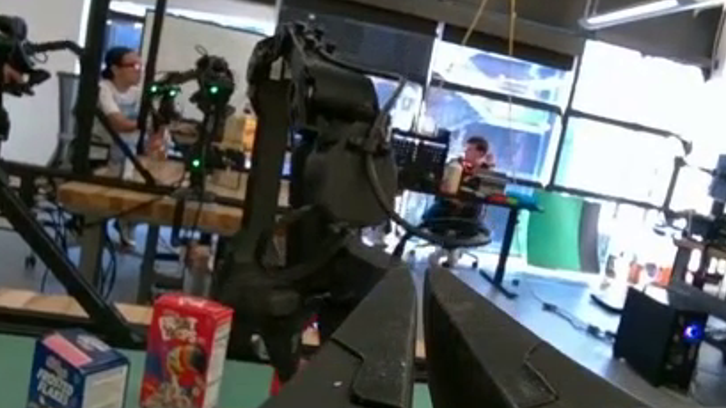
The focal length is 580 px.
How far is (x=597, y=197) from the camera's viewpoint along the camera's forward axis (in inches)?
186.38

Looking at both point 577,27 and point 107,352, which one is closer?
point 107,352

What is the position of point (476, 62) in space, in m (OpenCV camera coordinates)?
(0.940, -1.166, 4.770)

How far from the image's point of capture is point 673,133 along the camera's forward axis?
484.5 centimetres

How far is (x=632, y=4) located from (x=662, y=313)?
2.85 metres

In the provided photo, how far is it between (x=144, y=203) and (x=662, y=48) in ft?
15.26

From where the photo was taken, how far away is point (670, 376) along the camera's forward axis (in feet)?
10.61

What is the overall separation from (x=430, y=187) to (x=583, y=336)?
1425 millimetres

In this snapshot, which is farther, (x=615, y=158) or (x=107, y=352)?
(x=615, y=158)

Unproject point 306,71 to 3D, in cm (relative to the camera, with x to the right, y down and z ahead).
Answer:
(-4.8, -11.3, 49.6)

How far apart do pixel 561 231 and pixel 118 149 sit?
337.1 cm

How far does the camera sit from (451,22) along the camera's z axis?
4697 mm

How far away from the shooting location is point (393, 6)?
465.1 centimetres

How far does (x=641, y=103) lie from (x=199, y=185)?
4249 mm

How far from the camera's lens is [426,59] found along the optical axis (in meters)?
4.76

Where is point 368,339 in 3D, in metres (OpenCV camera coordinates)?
(0.001, 0.018, 0.077)

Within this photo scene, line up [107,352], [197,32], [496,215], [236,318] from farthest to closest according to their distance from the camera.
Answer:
[496,215] > [197,32] > [236,318] > [107,352]

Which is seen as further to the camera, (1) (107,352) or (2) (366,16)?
(2) (366,16)

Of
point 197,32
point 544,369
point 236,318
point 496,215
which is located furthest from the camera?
point 496,215

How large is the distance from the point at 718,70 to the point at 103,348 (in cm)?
555.3

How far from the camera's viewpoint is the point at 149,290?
8.989ft

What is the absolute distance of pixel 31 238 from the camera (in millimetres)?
700

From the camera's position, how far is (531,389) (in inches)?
2.47
